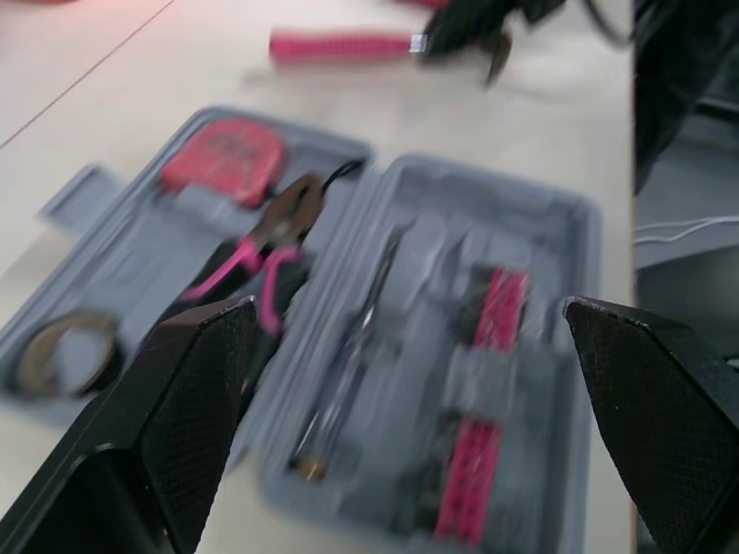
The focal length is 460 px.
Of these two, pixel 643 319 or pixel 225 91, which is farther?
pixel 225 91

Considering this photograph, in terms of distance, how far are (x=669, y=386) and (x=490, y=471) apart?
0.394 feet

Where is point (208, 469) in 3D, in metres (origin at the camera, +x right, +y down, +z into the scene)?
(-0.027, 0.031, 0.073)

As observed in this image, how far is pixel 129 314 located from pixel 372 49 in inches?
10.00

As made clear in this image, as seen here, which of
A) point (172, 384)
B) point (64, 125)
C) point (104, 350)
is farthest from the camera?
point (64, 125)

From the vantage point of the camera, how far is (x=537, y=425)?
193 millimetres

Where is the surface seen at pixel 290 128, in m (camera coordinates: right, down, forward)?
(-0.050, -0.090, 0.278)

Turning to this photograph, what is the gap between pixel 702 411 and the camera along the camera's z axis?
0.061 m

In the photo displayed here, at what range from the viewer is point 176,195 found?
0.254 m

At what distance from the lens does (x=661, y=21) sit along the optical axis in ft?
2.977

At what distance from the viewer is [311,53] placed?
33.4 centimetres

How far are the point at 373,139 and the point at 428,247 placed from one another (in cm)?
10.8

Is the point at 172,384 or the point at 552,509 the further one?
the point at 552,509

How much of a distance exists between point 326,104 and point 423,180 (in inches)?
4.30

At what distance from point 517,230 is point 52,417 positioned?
236 mm

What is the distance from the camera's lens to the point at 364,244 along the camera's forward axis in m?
0.232

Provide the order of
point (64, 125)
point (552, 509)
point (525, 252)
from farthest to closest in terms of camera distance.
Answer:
1. point (64, 125)
2. point (525, 252)
3. point (552, 509)

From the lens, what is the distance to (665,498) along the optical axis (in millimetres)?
69

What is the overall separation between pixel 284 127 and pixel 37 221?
0.149 metres

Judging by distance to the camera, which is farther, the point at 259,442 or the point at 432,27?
the point at 432,27

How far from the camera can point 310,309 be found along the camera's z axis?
0.685ft

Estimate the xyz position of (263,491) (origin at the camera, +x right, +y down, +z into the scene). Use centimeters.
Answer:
(-3.9, 7.9, 16.4)

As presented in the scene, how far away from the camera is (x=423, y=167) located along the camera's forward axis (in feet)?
0.864
